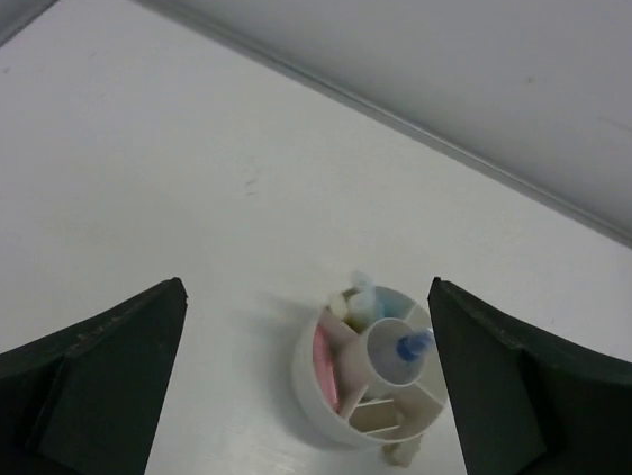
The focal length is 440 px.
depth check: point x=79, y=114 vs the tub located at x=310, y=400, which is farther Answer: Point x=79, y=114.
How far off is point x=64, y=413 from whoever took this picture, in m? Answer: 0.082 metres.
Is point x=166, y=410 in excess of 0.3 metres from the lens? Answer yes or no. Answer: Yes.
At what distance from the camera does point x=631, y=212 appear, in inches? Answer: 30.9 inches.
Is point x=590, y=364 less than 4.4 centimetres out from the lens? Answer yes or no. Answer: No.
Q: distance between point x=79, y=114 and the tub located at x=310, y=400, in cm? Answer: 44.6 centimetres.
